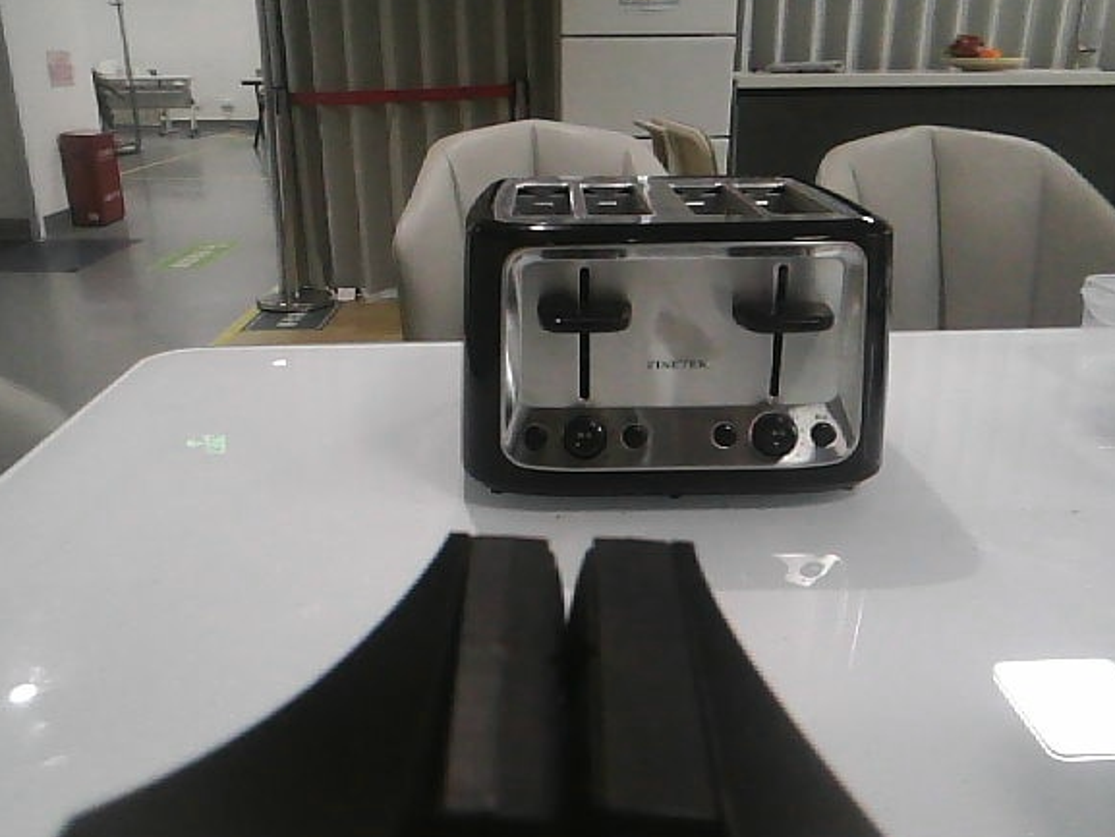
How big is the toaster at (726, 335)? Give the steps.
True size ≈ 25.3 cm
Edge pixels: (464, 335), (886, 335)
Size in the image = 886 − 464 = 422 px
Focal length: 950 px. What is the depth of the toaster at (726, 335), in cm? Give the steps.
Depth = focal length × true size ÷ size in the image = 950 × 25.3 ÷ 422 = 57.0 cm
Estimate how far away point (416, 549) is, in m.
0.545
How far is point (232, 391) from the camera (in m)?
0.803
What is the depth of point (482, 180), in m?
1.603
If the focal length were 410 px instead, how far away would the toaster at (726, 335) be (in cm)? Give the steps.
Depth = focal length × true size ÷ size in the image = 410 × 25.3 ÷ 422 = 24.6 cm
